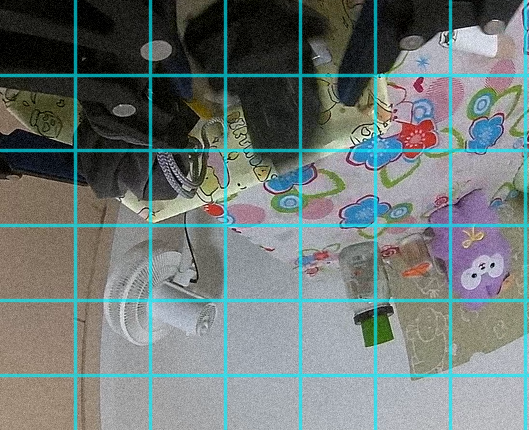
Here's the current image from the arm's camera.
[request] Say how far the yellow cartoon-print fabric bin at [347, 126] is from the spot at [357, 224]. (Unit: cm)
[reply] 31.2 cm
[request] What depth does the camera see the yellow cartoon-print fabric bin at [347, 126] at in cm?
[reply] 17.5 cm
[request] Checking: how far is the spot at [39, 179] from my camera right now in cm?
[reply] 91.8 cm
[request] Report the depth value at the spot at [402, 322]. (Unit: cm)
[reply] 54.7 cm
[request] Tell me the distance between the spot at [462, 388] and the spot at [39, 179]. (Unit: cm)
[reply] 143.6 cm
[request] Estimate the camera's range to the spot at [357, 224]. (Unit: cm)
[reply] 46.3 cm
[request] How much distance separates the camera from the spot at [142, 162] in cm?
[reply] 12.0 cm
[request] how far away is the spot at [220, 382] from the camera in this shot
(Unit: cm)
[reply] 69.7 cm
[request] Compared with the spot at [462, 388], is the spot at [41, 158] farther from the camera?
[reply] no
